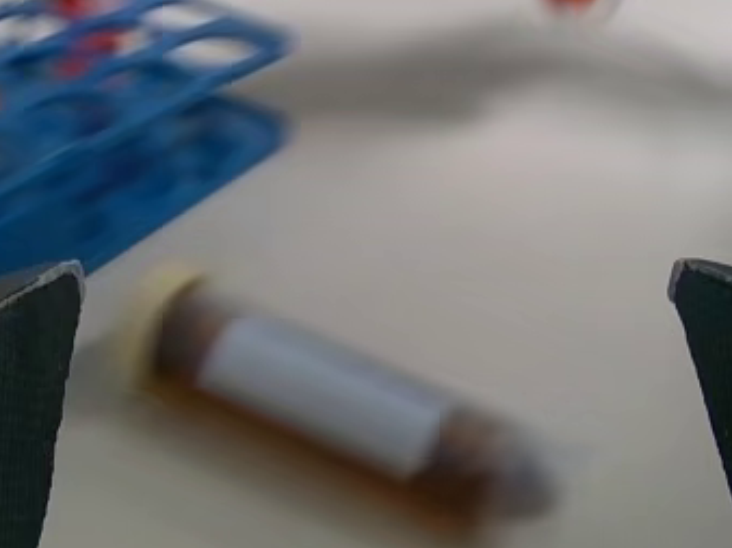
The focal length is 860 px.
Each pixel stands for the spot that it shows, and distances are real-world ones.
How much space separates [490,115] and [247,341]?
0.653ft

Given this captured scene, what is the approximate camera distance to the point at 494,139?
0.349 metres

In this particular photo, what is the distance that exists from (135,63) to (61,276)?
0.211m

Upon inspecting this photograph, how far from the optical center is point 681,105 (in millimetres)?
391

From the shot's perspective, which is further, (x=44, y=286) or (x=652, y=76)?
(x=652, y=76)

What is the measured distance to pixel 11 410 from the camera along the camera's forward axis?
0.078 meters

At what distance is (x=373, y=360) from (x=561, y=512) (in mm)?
63

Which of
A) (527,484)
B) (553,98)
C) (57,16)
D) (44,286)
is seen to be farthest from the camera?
(553,98)

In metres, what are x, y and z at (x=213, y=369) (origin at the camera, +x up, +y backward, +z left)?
(-0.023, -0.204, 0.037)

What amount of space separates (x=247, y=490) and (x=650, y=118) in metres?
0.261

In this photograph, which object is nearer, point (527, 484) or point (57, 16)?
point (527, 484)

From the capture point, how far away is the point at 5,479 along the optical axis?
0.248 feet

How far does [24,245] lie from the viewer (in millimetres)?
233

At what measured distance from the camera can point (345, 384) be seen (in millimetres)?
198

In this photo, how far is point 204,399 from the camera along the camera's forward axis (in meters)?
0.206

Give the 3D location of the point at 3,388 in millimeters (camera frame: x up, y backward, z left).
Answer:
(-10, -76, 33)

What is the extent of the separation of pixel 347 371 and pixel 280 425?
0.066ft

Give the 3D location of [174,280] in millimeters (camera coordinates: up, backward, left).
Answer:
(-1, -215, 49)

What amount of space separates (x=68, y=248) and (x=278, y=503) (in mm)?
106

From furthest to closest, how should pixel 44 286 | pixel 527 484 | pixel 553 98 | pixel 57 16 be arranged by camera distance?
pixel 553 98 > pixel 57 16 > pixel 527 484 > pixel 44 286

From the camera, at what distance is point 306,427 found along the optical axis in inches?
7.78

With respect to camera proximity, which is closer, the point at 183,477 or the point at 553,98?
the point at 183,477

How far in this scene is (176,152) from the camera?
302 millimetres
